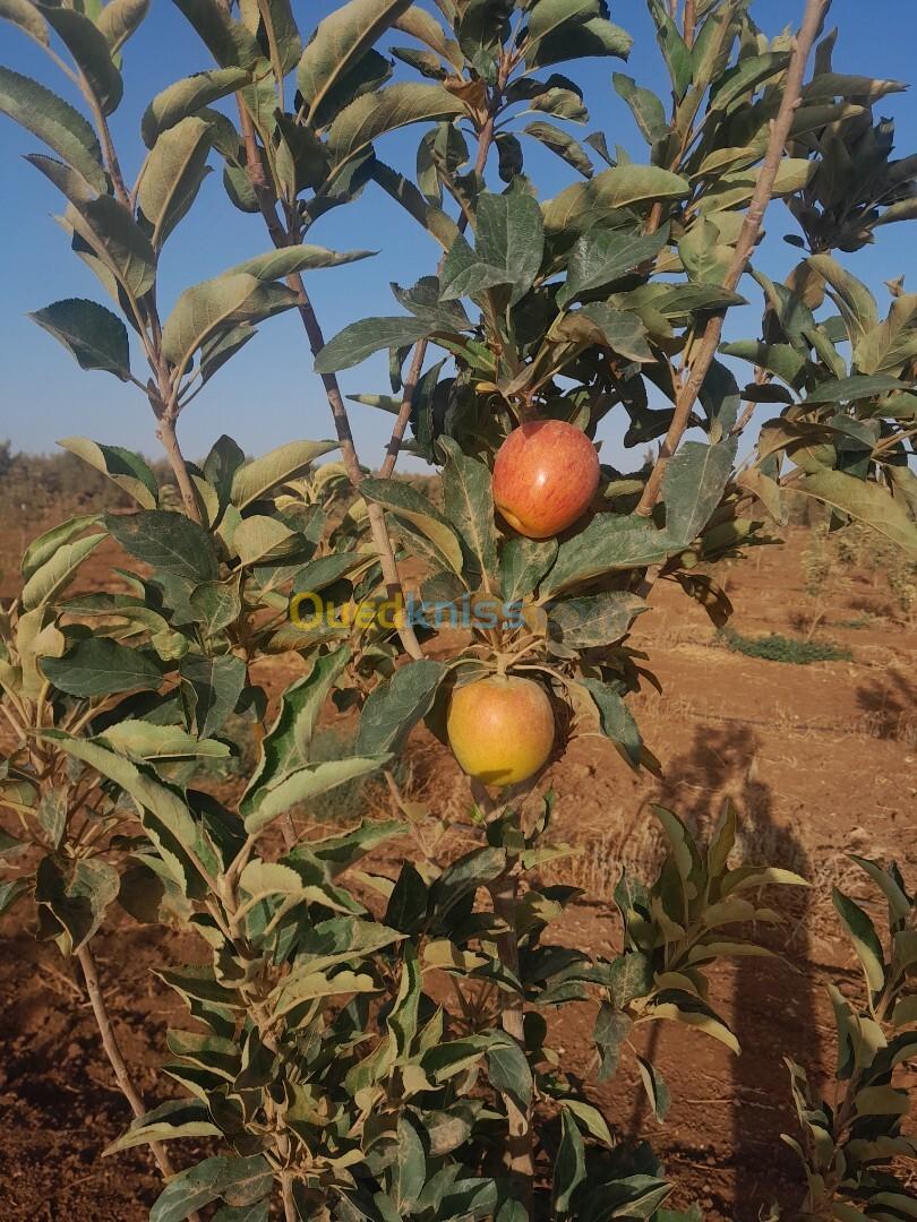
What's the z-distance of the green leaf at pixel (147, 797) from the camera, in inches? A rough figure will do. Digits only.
20
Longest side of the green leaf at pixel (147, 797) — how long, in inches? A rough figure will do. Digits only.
4
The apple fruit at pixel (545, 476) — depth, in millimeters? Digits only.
605
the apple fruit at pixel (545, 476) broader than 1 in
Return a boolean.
True
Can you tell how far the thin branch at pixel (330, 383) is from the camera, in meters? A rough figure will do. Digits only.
0.66
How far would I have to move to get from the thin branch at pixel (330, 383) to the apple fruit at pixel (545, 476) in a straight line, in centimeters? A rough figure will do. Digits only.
16
